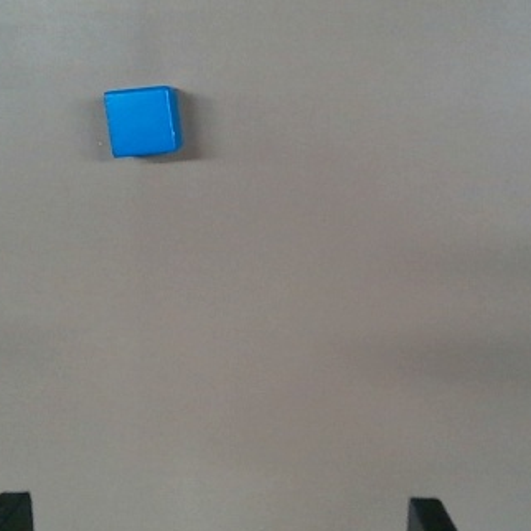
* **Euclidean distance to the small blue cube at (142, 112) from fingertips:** 37.8 centimetres
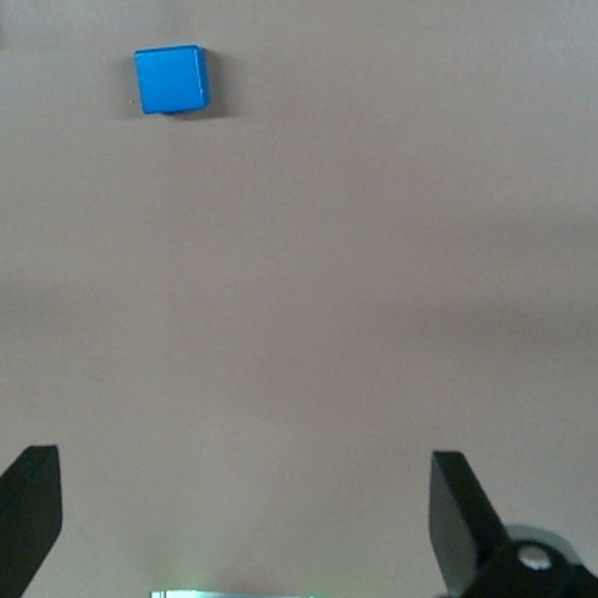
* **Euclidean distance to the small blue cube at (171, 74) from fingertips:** 39.0 centimetres
